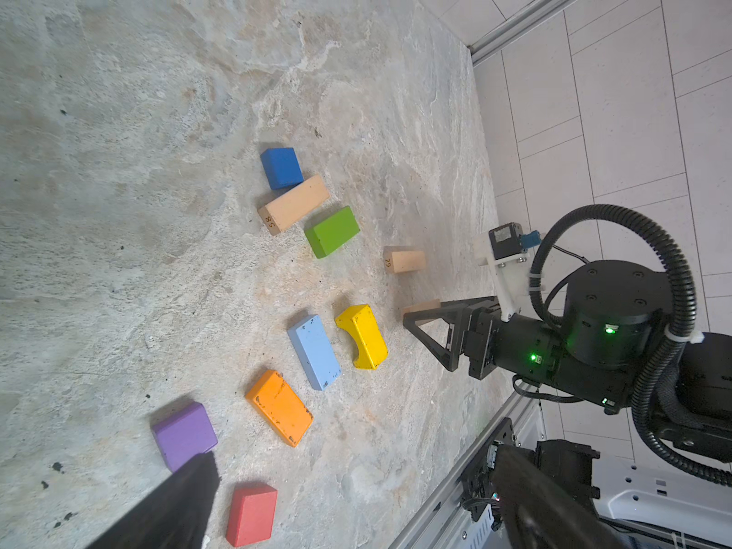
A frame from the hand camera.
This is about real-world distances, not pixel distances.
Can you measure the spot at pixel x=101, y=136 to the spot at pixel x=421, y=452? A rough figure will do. 0.43 metres
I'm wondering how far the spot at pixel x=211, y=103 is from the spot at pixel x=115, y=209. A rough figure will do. 0.11 metres
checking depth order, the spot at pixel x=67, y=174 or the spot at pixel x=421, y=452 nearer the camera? the spot at pixel x=67, y=174
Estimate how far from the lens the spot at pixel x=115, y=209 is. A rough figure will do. 0.20 metres
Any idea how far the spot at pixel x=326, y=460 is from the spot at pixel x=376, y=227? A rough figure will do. 0.25 metres
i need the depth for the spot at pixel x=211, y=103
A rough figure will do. 0.26 metres
